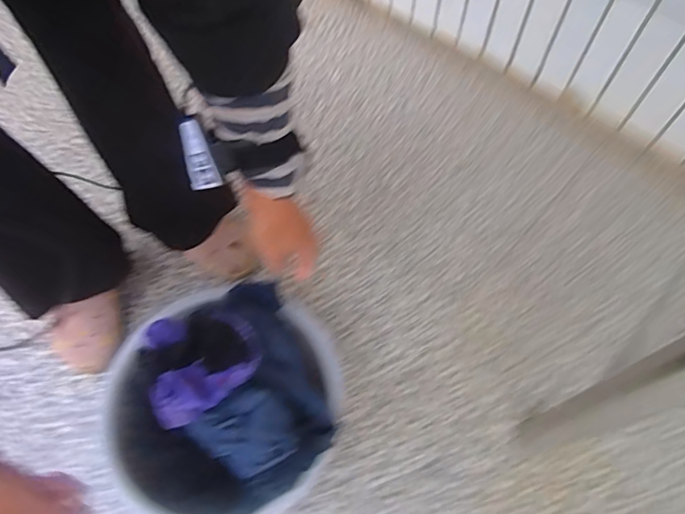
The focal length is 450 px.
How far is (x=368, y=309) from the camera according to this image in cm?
77.5

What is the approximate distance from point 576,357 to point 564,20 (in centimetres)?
63.7

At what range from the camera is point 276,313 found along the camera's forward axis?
2.023 feet

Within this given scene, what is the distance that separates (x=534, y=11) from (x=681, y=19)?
26.6 cm

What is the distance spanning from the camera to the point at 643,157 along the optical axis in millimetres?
896

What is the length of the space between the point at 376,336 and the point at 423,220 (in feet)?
0.82

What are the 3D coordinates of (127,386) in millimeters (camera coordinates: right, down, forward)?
(-353, 213, 739)

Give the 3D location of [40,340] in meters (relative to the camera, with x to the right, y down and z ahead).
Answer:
(-0.508, 0.140, 0.757)

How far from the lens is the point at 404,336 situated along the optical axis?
74.9 cm

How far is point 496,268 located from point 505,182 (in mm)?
181

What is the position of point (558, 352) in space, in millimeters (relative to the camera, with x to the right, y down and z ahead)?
(352, 156, 736)

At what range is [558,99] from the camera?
0.97m

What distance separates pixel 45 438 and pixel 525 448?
72.1cm

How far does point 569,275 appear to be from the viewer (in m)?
0.81

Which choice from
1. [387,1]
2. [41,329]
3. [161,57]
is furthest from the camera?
[387,1]

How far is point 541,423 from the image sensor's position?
0.68m

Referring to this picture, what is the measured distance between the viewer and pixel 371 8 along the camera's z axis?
3.908ft

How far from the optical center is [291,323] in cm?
62.1

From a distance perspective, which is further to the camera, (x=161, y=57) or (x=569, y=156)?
(x=569, y=156)

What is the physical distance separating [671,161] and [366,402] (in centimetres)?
74.8

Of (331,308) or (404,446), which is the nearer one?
(404,446)

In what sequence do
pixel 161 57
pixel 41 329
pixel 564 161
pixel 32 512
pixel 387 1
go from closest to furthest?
pixel 32 512, pixel 161 57, pixel 41 329, pixel 564 161, pixel 387 1

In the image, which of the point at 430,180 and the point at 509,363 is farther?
the point at 430,180
